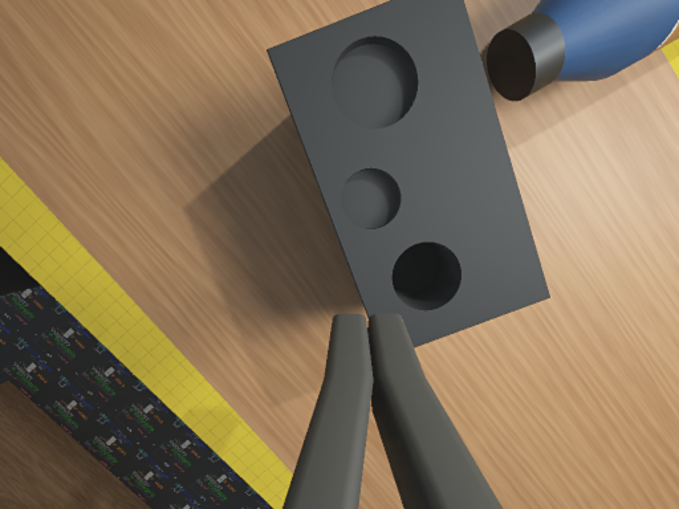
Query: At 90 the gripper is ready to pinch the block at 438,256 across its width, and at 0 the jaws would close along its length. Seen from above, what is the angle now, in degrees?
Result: 69
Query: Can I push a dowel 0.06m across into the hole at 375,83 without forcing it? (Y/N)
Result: N
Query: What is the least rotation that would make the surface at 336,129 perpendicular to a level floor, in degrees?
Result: 90
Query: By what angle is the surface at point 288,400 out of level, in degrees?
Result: 0
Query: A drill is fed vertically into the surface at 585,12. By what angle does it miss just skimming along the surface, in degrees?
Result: 64
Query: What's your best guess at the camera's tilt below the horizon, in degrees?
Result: 83
